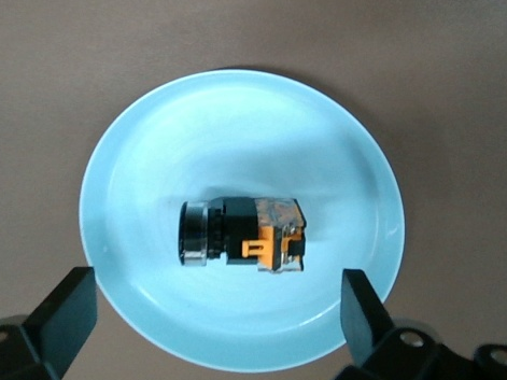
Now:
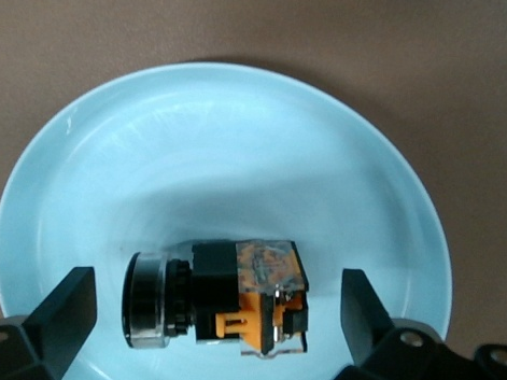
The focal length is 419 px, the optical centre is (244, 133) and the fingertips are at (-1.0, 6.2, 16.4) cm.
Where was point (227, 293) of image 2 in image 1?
[250, 227]
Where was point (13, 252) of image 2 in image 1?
[92, 203]
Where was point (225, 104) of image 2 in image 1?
[250, 99]
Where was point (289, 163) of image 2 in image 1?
[294, 141]
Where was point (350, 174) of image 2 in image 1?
[336, 150]
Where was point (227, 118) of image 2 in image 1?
[251, 109]
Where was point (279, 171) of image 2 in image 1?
[286, 146]
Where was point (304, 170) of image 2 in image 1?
[304, 147]
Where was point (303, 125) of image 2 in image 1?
[305, 115]
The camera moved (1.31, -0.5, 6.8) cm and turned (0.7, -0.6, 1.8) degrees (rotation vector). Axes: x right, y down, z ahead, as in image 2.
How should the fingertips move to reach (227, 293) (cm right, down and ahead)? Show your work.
Match in image 1: (250, 227)
Lens distortion: small
Without the rotation = (250, 227) rotated by (-0.7, 0.6, -1.8) degrees = (257, 232)
Shift in y = 232 − 293 = -61 px
Pixels from centre = 232 − 133 = 99 px
Depth = (focal length × move down − pixels from centre × move ahead) ÷ shift = (419 × (-0.5) − 99 × 6.8) ÷ (-61) = (-209.5 − 673.2) ÷ (-61) = -882.7 ÷ (-61) = 14.5 cm
Right of the camera = (x − centre x) × depth ÷ focal length = (227 − 244) × 14.5 ÷ 419 = -0.6 cm
Down from the camera = (y − centre y) × depth ÷ focal length = (293 − 133) × 14.5 ÷ 419 = 5.5 cm
Offset = (right, down, depth) − fingertips = (-0.6, 5.5, 14.5) − (-1.0, 6.2, 16.4) = (0.4, -0.7, -1.9) cm
Would closing now pinch that exact spot? yes
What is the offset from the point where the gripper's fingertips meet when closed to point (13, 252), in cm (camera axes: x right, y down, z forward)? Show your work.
Match in image 1: (92, 203)
Lens distortion: small
Without the rotation = (92, 203) rotated by (-0.7, 0.6, -1.8) degrees = (99, 213)
Shift in x = 99 − 13 = 86 px
Pixels from centre = 99 − 244 = -145 px
Depth = (focal length × move right − pixels from centre × move ahead) ÷ shift = (419 × 1.31 − (-145) × 6.8) ÷ 86 = (548.89 − (-986)) ÷ 86 = 1534.89 ÷ 86 = 17.8 cm
Right of the camera = (x − centre x) × depth ÷ focal length = (13 − 244) × 17.8 ÷ 419 = -9.8 cm
Down from the camera = (y − centre y) × depth ÷ focal length = (252 − 133) × 17.8 ÷ 419 = 5.1 cm
Offset = (right, down, depth) − fingertips = (-9.8, 5.1, 17.8) − (-1.0, 6.2, 16.4) = (-8.8, -1.1, 1.4) cm
Would closing now pinch that exact spot? no
